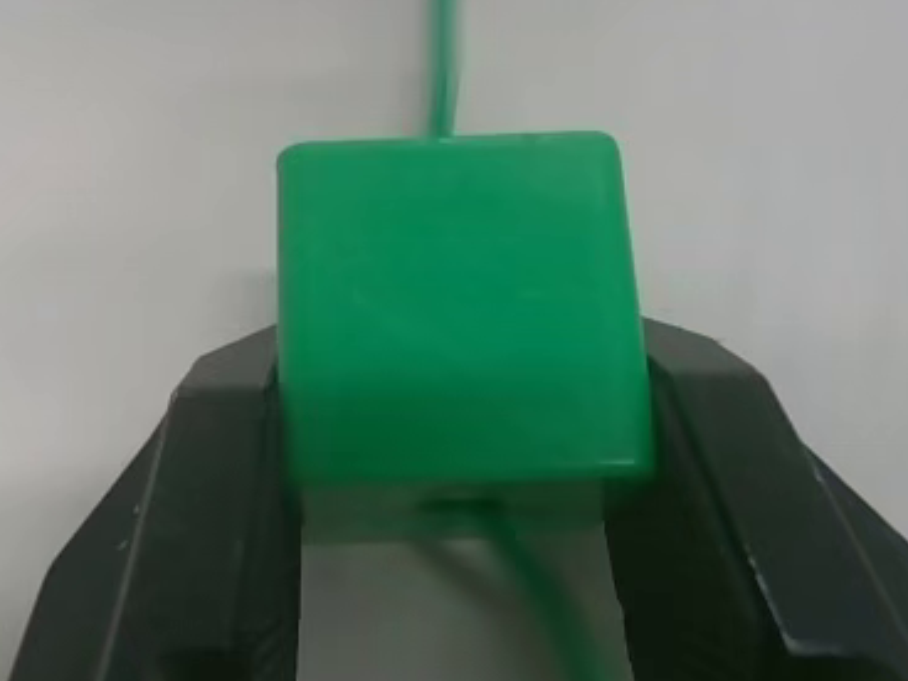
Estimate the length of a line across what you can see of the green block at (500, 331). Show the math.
Real span ≈ 2.7 cm
Edge pixels: (280, 343), (640, 324)
Span in pixels = sqrt((640 - 280)^2 + (343 - 324)^2) = 361 px
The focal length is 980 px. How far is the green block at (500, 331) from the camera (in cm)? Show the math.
Depth = focal length * real span / span in pixels = 980 * 2.7 / 361 = 7.3 cm
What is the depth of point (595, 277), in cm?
7.5
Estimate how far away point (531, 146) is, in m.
0.080
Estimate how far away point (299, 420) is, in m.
0.073
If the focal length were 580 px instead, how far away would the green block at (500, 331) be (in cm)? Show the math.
Depth = focal length * real span / span in pixels = 580 * 2.7 / 361 = 4.3 cm
